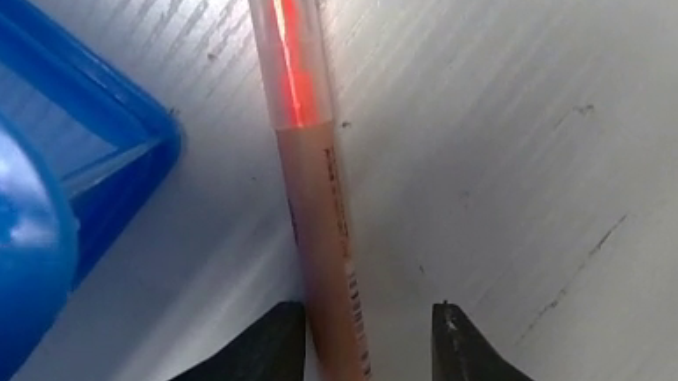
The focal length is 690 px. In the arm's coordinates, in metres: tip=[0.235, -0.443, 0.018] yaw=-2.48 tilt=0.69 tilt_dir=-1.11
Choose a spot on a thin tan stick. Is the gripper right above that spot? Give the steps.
Thin tan stick: at (325, 269)
Going straight down, the gripper lands at: (365, 317)
Gap right in the image ≈ -0.009 m
Gap up in the image ≈ 0.012 m
Image right, in the arm's axes = (cos(yaw), sin(yaw)) = (cos(-2.48), sin(-2.48)) = (-0.789, -0.614)
Image up, in the arm's axes = (-sin(yaw), cos(yaw)) = (0.614, -0.789)
Move = gap right * image right + gap up * image up = -0.009 * (-0.789, -0.614) + 0.012 * (0.614, -0.789) = (0.014, -0.004) m
Goal = tip + move = (0.235, -0.443) + (0.014, -0.004) = (0.249, -0.447) m
Length of the move = sqrt(0.014^2 + (-0.004)^2) = 0.015 m
Lined up (within 0.02 m)? 0.015 < 0.02, so yes
